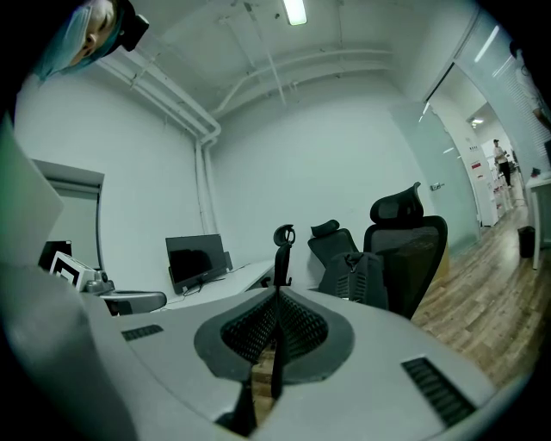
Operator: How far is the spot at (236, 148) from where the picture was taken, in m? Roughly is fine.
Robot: 2.00
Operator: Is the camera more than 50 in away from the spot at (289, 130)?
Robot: yes
